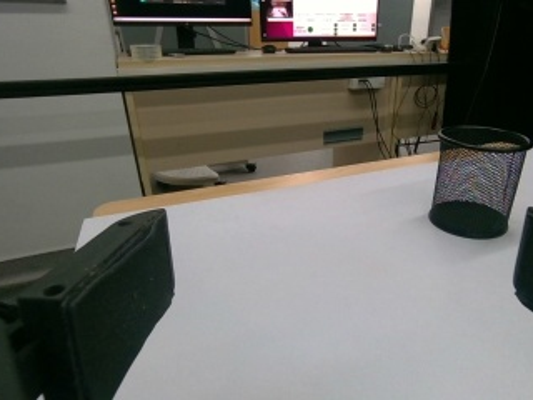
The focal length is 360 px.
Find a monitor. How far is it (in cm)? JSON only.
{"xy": [313, 20], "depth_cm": 176.9}
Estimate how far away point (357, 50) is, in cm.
172.9
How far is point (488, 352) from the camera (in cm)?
23.9
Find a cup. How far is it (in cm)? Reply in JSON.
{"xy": [483, 152], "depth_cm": 33.7}
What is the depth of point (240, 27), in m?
1.883
